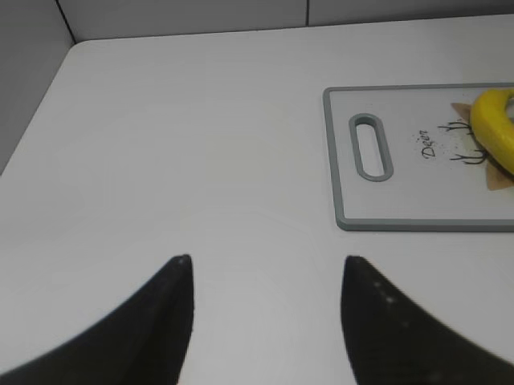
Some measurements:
**Question:** Estimate the left/right move needed to align the gripper with the handle. Answer in centimetres. Positive means right.
**Answer:** 13.5

**Question:** Find the distance between the handle and the camera. Answer in centimetres.
**Answer:** 49.7

